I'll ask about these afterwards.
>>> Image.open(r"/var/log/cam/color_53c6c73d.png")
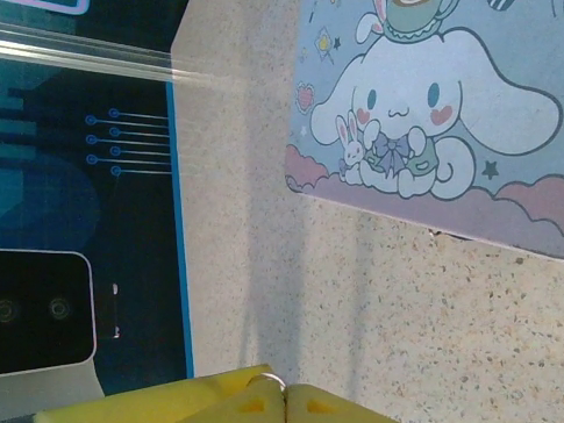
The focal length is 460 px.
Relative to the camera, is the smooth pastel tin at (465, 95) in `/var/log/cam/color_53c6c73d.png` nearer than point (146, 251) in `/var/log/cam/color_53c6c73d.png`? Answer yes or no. yes
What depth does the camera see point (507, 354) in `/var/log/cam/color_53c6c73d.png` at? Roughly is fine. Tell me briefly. Point (507, 354) in `/var/log/cam/color_53c6c73d.png` is at a depth of 0.21 metres.
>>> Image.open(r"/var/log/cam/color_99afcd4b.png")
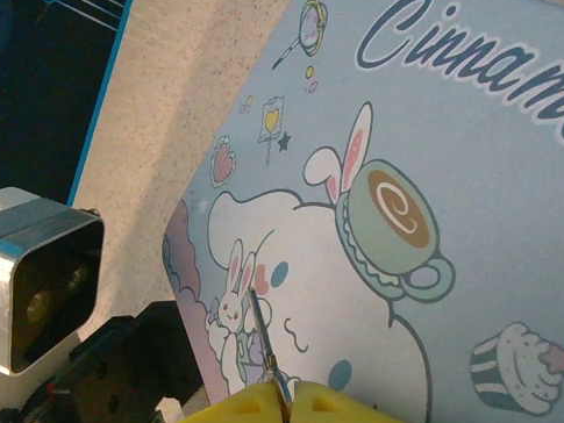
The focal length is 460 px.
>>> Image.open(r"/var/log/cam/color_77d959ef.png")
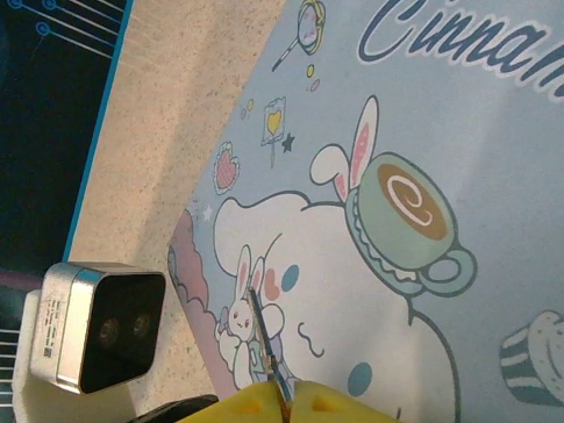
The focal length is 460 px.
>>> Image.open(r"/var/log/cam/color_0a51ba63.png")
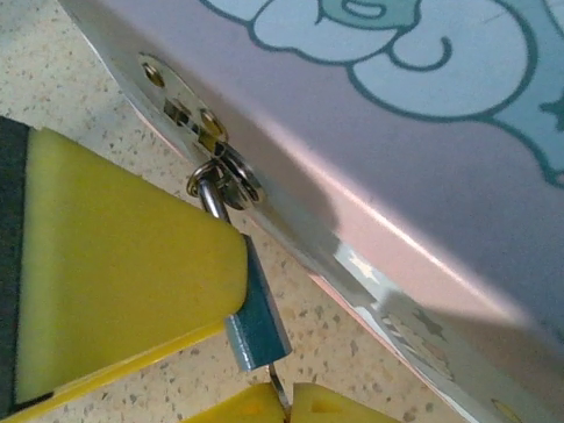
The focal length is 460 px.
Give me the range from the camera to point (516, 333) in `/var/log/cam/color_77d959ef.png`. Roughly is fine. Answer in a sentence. Point (516, 333) in `/var/log/cam/color_77d959ef.png` has a depth from the camera of 0.07 metres.
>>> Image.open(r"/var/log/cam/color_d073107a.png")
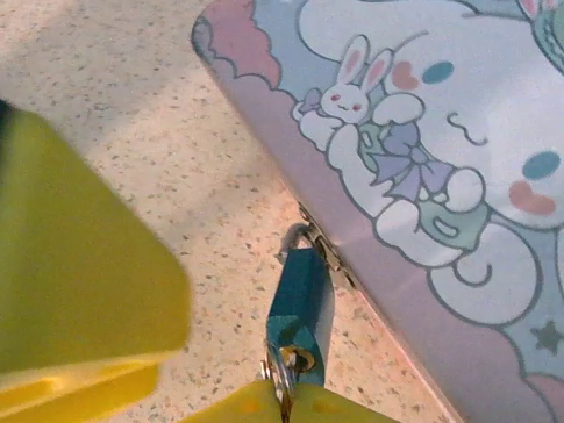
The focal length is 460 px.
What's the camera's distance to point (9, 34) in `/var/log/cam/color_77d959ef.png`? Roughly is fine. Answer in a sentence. In camera coordinates, point (9, 34) in `/var/log/cam/color_77d959ef.png` has a depth of 0.63 metres.
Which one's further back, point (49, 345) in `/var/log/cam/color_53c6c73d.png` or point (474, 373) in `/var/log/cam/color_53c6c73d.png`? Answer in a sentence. Between point (49, 345) in `/var/log/cam/color_53c6c73d.png` and point (474, 373) in `/var/log/cam/color_53c6c73d.png`, the object deeper in the scene is point (474, 373) in `/var/log/cam/color_53c6c73d.png`.
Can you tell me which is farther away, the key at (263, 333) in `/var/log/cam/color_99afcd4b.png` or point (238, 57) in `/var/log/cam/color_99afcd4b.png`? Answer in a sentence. For the key at (263, 333) in `/var/log/cam/color_99afcd4b.png` versus point (238, 57) in `/var/log/cam/color_99afcd4b.png`, the deeper object is point (238, 57) in `/var/log/cam/color_99afcd4b.png`.
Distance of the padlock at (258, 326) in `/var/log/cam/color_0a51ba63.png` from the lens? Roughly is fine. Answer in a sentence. Along the camera's viewing axis, the padlock at (258, 326) in `/var/log/cam/color_0a51ba63.png` is 0.08 metres out.
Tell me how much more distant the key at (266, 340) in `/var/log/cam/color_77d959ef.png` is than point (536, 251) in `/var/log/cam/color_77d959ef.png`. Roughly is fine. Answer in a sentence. The key at (266, 340) in `/var/log/cam/color_77d959ef.png` is more remote from the camera than point (536, 251) in `/var/log/cam/color_77d959ef.png` by 0.05 metres.
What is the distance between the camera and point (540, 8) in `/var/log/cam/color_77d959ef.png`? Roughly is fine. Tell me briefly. Point (540, 8) in `/var/log/cam/color_77d959ef.png` appears at a camera distance of 0.08 metres.
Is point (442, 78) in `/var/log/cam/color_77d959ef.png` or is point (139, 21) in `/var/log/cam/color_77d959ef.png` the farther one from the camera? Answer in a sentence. Comparing point (139, 21) in `/var/log/cam/color_77d959ef.png` and point (442, 78) in `/var/log/cam/color_77d959ef.png`, the more distant object is point (139, 21) in `/var/log/cam/color_77d959ef.png`.
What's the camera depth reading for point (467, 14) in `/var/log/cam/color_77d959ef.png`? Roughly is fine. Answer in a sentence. The camera sees point (467, 14) in `/var/log/cam/color_77d959ef.png` at a depth of 0.09 metres.
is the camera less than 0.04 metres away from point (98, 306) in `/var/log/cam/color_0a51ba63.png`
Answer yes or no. no
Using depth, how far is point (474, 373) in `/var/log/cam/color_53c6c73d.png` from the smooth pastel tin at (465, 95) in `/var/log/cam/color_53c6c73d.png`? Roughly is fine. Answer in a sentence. The vector from point (474, 373) in `/var/log/cam/color_53c6c73d.png` to the smooth pastel tin at (465, 95) in `/var/log/cam/color_53c6c73d.png` has a length of 0.15 metres.
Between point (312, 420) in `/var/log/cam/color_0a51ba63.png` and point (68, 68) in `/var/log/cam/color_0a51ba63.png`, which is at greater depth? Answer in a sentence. For point (312, 420) in `/var/log/cam/color_0a51ba63.png` versus point (68, 68) in `/var/log/cam/color_0a51ba63.png`, the deeper object is point (68, 68) in `/var/log/cam/color_0a51ba63.png`.
